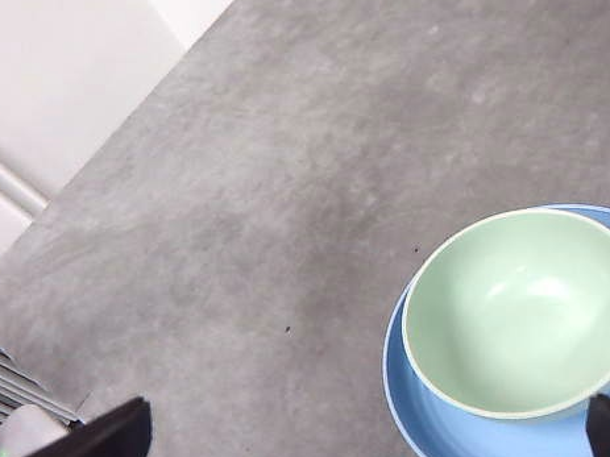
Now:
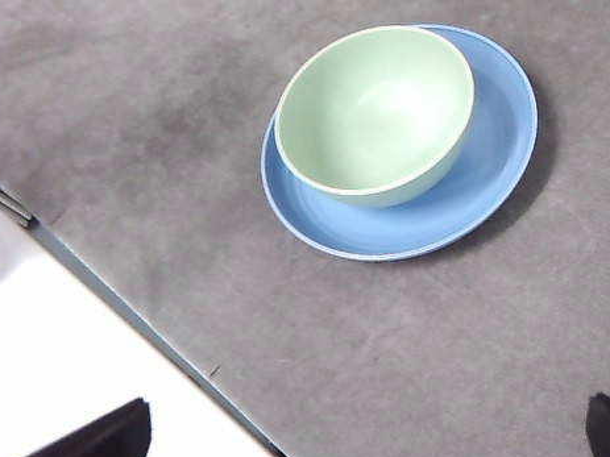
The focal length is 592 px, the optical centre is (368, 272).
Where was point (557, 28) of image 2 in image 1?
[517, 153]
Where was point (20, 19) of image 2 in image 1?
[55, 228]
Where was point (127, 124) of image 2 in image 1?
[144, 304]
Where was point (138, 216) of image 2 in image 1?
[154, 389]
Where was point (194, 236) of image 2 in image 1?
[204, 400]
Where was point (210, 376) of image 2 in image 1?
out of view
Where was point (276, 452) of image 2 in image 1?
out of view
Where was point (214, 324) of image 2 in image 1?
out of view
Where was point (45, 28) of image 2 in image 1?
[76, 233]
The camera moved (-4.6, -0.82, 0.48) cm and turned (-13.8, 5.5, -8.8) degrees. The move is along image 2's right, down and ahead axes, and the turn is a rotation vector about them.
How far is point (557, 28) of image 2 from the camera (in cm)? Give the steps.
Same point in image 1: (517, 153)
Lens distortion: small
Without the rotation = (517, 153) rotated by (13.8, -5.5, 8.8) degrees = (495, 21)
Shift in x = 495 - 557 = -62 px
Pixels from centre = 495 - 368 = 127 px
Depth = (focal length · move right - pixels from centre · move ahead) / shift = (592 · (-4.6) - 127 · 0.48) / (-62) = (-2723.2 - 60.96) / (-62) = -2784.16 / (-62) = 44.9 cm
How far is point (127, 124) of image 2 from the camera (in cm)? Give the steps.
Same point in image 1: (144, 304)
Lens distortion: small
Without the rotation = (144, 304) rotated by (13.8, -5.5, 8.8) degrees = (79, 117)
Shift in x = 79 - 127 = -48 px
Pixels from centre = 79 - 368 = -289 px
Depth = (focal length · move right - pixels from centre · move ahead) / shift = (592 · (-4.6) - (-289) · 0.48) / (-48) = (-2723.2 - (-138.72)) / (-48) = -2584.48 / (-48) = 53.8 cm
